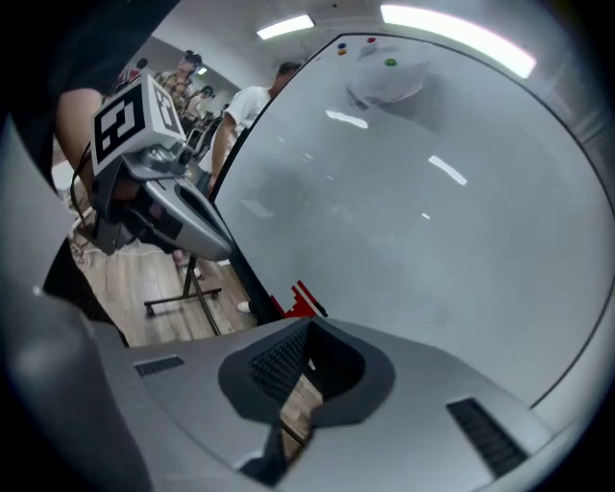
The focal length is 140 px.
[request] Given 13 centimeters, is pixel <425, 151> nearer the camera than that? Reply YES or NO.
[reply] NO
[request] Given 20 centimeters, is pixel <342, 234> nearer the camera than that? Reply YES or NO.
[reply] NO
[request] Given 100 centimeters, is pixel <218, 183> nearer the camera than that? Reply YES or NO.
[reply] YES
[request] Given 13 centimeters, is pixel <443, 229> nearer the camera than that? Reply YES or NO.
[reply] NO
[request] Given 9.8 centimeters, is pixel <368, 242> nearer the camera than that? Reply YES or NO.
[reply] NO
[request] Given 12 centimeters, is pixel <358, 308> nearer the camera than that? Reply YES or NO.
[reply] NO
